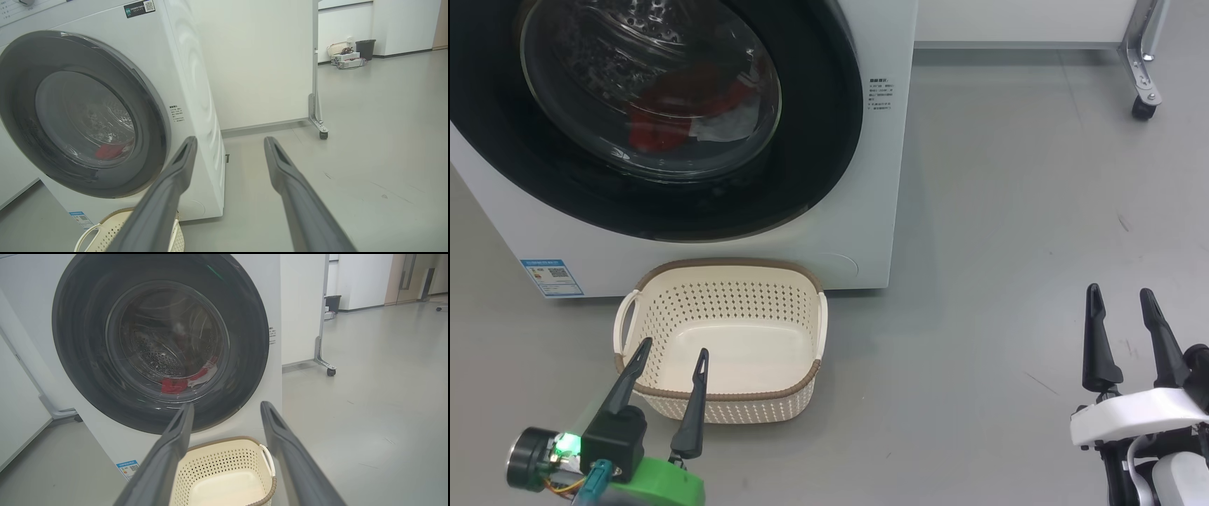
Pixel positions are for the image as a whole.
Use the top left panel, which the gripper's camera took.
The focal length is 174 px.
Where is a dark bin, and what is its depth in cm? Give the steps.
Position in the image: (365, 48)
Endpoints: (365, 40), (367, 61)
Size in the image = sqrt((367 - 365)^2 + (61 - 40)^2) = 21 px
Actual size ≈ 28.3 cm
Distance = focal length * actual size / size in the image = 174 * 28.3 / 21 = 234.5 cm
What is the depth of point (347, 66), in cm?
228.7
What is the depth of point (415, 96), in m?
1.236
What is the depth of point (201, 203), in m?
0.606
